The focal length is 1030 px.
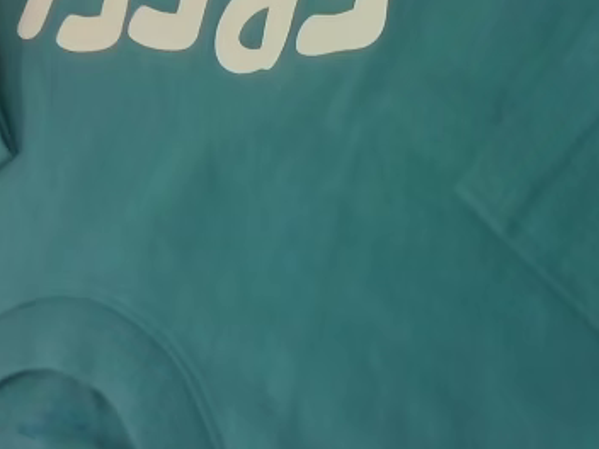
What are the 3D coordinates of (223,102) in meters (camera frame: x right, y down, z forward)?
(-0.024, -0.038, 0.325)

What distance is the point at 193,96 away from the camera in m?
0.335

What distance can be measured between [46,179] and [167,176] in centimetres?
6.2

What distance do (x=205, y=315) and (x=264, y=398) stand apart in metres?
0.035

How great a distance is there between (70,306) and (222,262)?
0.067m

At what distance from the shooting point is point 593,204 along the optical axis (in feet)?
0.776

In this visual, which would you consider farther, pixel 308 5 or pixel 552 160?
pixel 308 5

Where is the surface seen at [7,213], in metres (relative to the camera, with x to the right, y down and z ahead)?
(-0.104, -0.004, 0.386)

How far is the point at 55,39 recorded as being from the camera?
38.9 centimetres

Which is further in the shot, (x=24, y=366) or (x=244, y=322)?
(x=24, y=366)

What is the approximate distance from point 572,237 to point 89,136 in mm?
189

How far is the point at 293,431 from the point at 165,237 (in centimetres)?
8.1

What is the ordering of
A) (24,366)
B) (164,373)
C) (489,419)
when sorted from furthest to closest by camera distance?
(24,366) → (164,373) → (489,419)

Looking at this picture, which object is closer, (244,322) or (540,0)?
(540,0)

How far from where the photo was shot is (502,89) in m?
0.259

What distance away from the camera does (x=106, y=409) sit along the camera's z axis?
0.330 meters

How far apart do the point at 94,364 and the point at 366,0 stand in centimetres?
14.4

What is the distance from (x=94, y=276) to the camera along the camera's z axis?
347 mm

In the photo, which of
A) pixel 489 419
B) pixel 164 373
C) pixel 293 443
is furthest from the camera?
pixel 164 373

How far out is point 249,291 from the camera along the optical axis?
0.991 feet

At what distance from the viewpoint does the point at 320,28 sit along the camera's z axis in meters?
0.305

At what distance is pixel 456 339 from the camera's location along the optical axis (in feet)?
0.834

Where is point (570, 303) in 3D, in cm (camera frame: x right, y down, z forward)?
(6.3, 1.8, 23.6)
